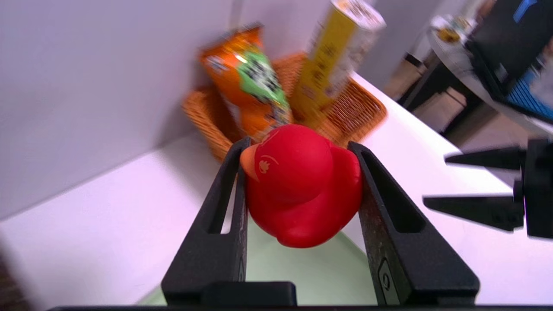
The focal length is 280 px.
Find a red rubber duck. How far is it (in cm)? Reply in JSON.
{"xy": [302, 171], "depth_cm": 10.2}
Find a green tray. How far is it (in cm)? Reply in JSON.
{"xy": [327, 271], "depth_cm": 35.1}
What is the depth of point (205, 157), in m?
0.414
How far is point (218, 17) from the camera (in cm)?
32.3
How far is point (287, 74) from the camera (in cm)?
49.3
